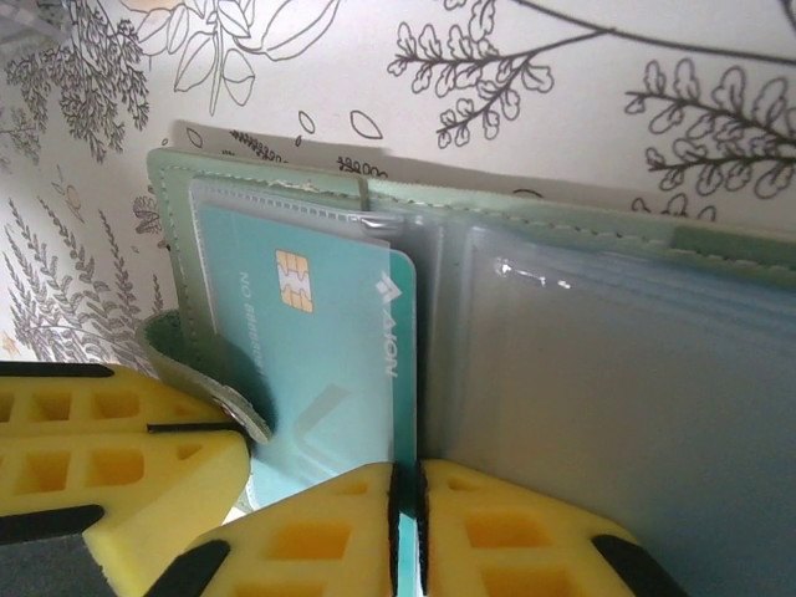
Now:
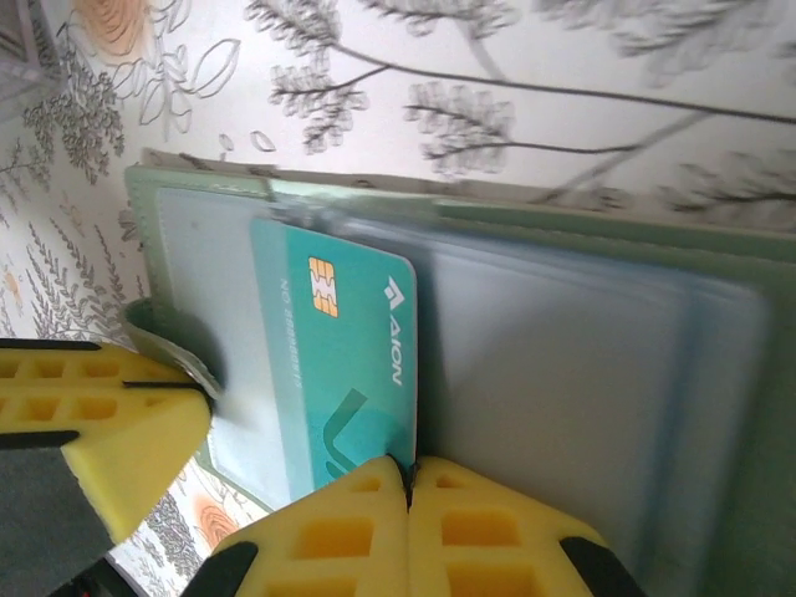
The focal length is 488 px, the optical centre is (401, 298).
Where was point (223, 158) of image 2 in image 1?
[298, 143]
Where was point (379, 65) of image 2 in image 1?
[589, 29]
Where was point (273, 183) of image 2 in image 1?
[373, 183]
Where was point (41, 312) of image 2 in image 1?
[21, 302]
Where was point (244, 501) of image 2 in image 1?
hidden
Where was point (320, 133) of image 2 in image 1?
[464, 120]
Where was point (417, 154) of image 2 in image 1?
[632, 162]
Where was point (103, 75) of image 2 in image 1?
[125, 23]
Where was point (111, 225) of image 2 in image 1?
[122, 213]
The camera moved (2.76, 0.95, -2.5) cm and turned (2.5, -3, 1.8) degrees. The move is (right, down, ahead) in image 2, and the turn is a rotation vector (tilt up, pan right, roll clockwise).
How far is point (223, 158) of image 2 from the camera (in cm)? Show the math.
Same point in image 1: (298, 143)
Lens distortion: small
Corrected for the turn = (298, 143) rotated by (-2.5, 3, -1.8) degrees = (321, 170)
Shift in x = 321 - 223 = 98 px
Pixels from centre = 321 - 401 = -80 px
Depth = (focal length * move right - pixels from centre * move ahead) / shift = (488 * 2.76 - (-80) * (-2.5)) / 98 = (1346.88 - 200) / 98 = 1146.88 / 98 = 11.7 cm
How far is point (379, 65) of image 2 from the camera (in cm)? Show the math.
Same point in image 1: (589, 29)
Lens distortion: small
Corrected for the turn = (589, 29) rotated by (-2.5, 3, -1.8) degrees = (606, 45)
Shift in x = 606 - 379 = 227 px
Pixels from centre = 606 - 401 = 205 px
Depth = (focal length * move right - pixels from centre * move ahead) / shift = (488 * 2.76 - 205 * (-2.5)) / 227 = (1346.88 - (-512.5)) / 227 = 1859.38 / 227 = 8.2 cm
